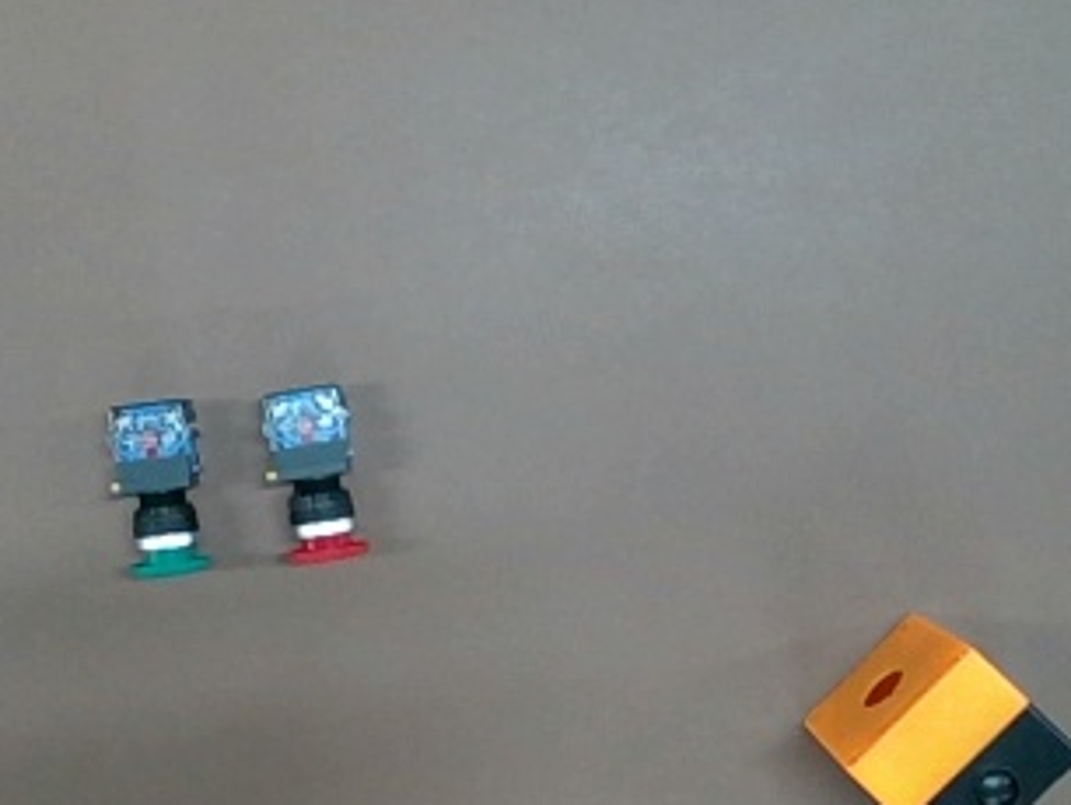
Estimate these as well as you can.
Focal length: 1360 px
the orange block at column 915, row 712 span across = 7.1 cm
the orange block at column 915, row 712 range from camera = 54.9 cm
